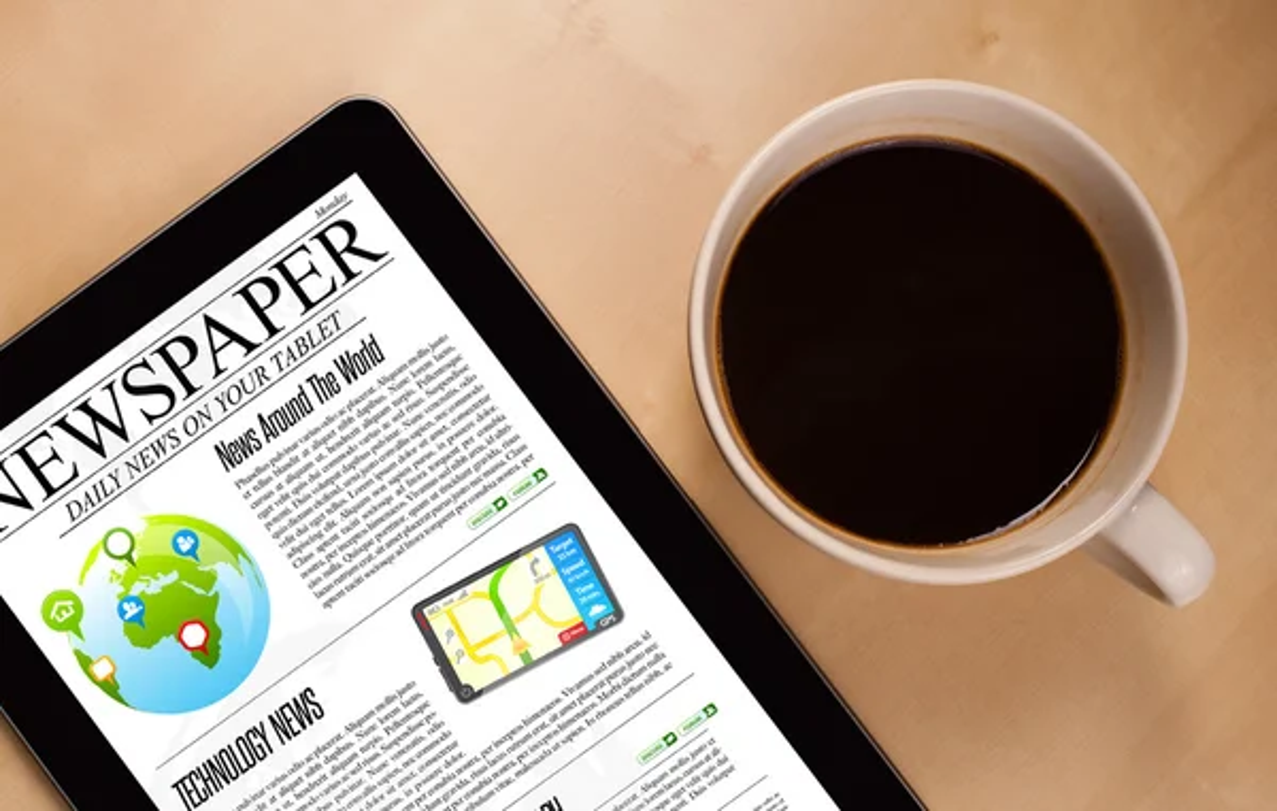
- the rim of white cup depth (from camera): 14.0 inches
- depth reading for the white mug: 14.2 inches
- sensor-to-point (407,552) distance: 15.4 inches
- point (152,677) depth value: 15.3 inches
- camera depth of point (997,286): 14.9 inches
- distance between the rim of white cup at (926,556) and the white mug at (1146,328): 2.3 inches
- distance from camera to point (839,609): 16.0 inches
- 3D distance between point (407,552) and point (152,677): 2.2 inches
